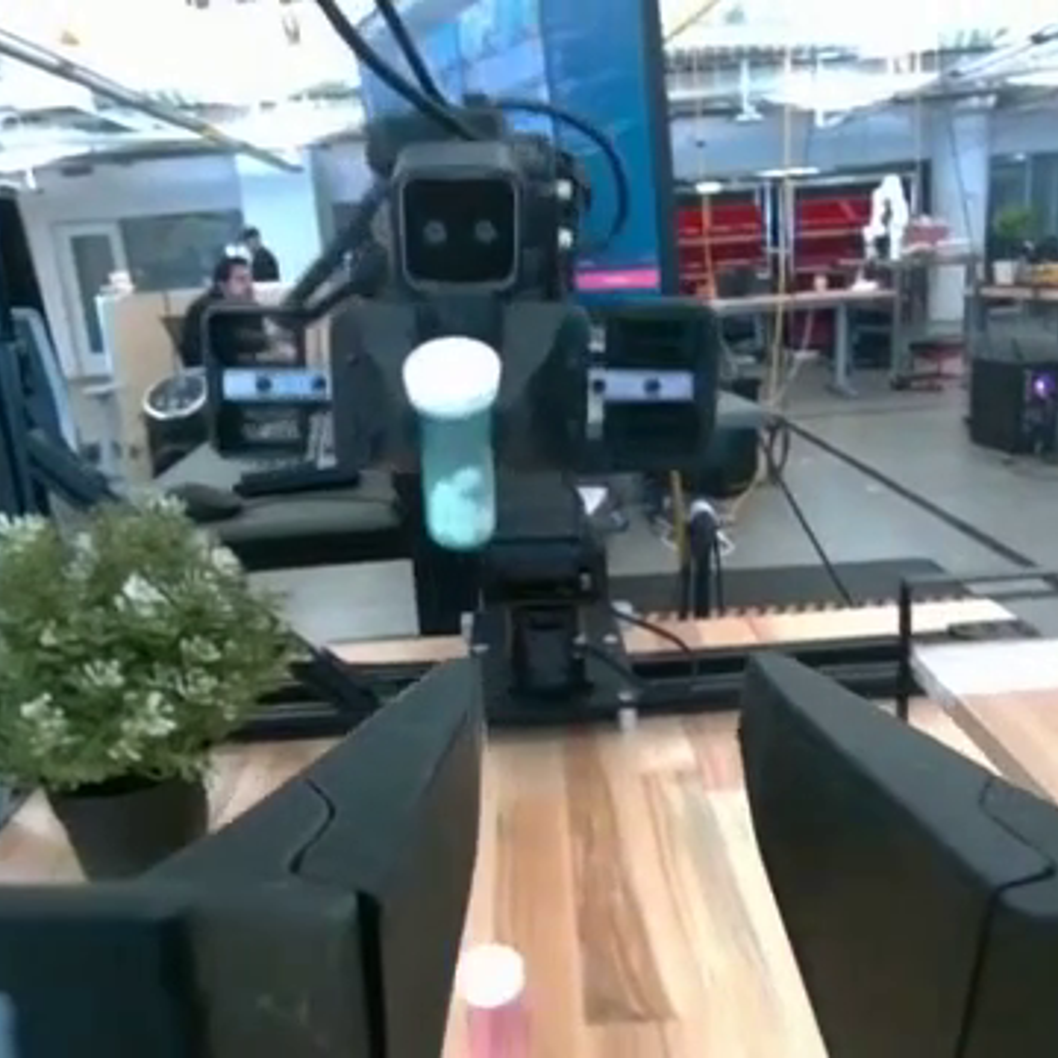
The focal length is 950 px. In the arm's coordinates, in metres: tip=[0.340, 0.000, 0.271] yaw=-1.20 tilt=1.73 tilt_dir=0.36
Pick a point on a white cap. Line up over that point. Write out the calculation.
White cap: at (465, 398)
Where the gripper would land: below the picture
Offset right in the picture ≈ -0.025 m
Offset up in the picture ≈ 0.173 m
Picture right, in the arm's axes = (cos(yaw), sin(yaw)) = (cos(-1.20), sin(-1.20)) = (0.362, -0.932)
Picture up, in the arm's axes = (-sin(yaw), cos(yaw)) = (0.932, 0.362)
Move = offset right × picture right + offset up × picture up = -0.025 × (0.362, -0.932) + 0.173 × (0.932, 0.362) = (0.152, 0.086) m
Goal = tip + move = (0.340, 0.000) + (0.152, 0.086) = (0.492, 0.086) m
Length of the move = √(0.152² + 0.086²) = 0.175 m
Lined up before moving (within 0.02 m)? 0.175 ≥ 0.02, so no
